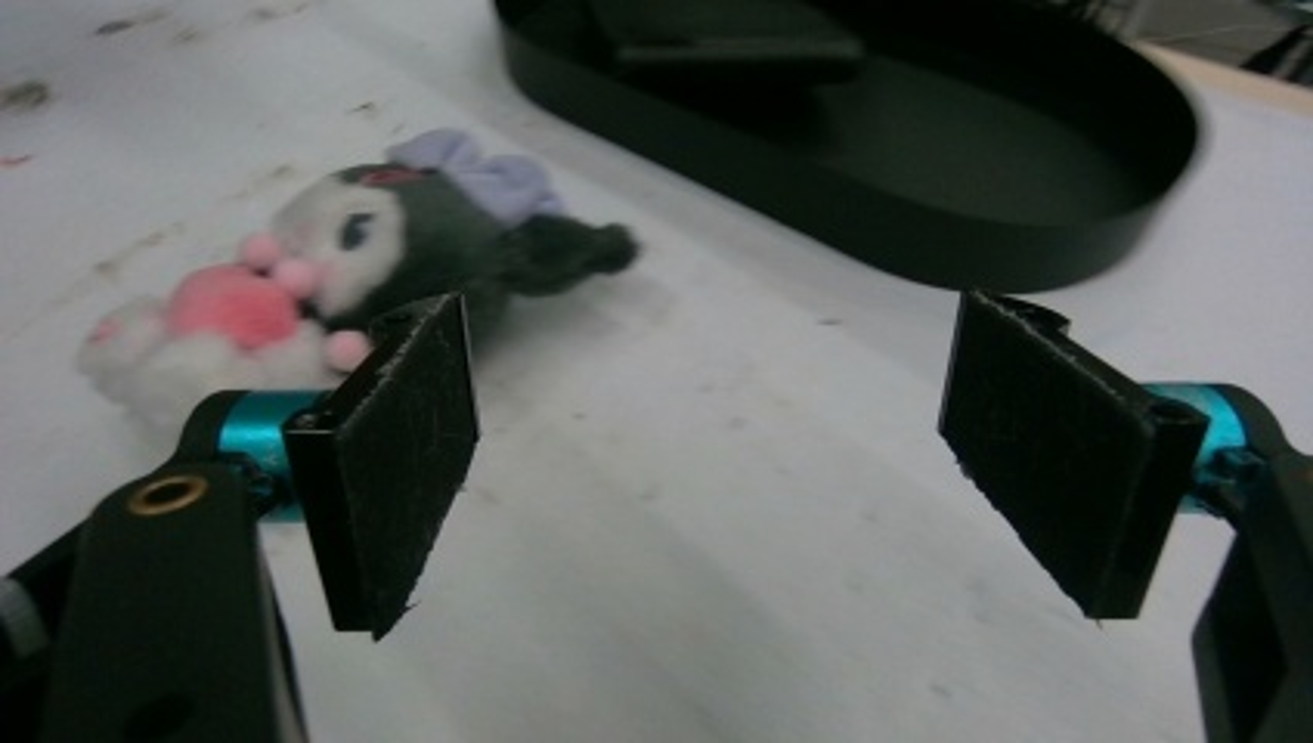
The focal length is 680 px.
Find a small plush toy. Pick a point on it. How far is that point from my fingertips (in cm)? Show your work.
Where the fingertips would meet: pixel (708, 410), depth ≈ 11.2 cm
Small plush toy: pixel (422, 224), depth ≈ 17.0 cm
Ahead = object depth − fingertip depth = 17.0 − 11.2 = 5.8 cm
Right of the fingertips ≈ -6.8 cm
Down from the fingertips ≈ -4.3 cm
Total distance = √(ahead² + right² + down²) = √(5.8² + (-6.8)² + (-4.3)²) = 9.9 cm
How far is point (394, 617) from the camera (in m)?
0.079
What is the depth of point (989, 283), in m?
0.216
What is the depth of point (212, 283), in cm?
15.2
